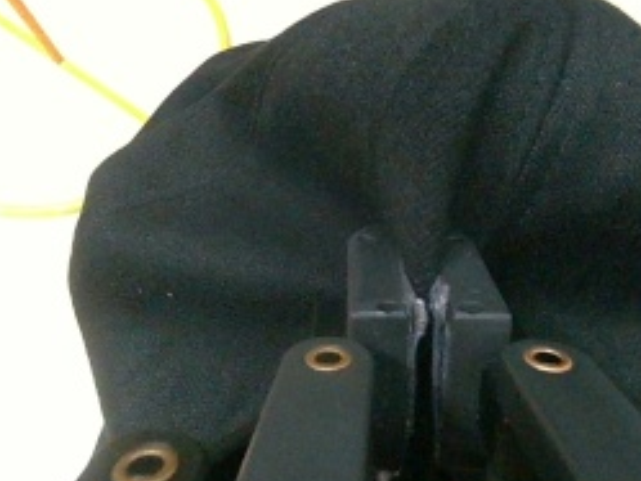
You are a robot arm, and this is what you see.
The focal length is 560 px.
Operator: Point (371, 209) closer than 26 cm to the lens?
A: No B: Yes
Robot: B
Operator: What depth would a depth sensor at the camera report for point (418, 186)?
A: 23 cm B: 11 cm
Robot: B
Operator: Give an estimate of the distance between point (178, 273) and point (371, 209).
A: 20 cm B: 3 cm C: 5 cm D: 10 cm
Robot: C
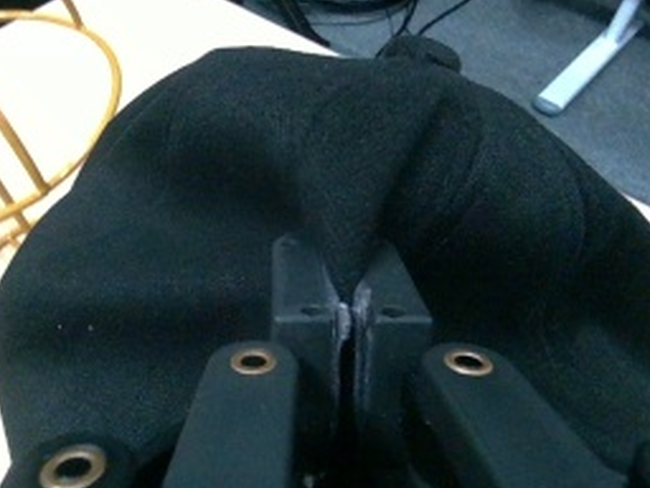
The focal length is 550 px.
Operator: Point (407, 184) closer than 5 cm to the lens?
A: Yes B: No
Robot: B
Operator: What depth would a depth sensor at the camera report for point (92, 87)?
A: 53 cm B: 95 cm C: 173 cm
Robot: A
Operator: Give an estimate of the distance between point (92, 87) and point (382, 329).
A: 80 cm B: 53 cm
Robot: B
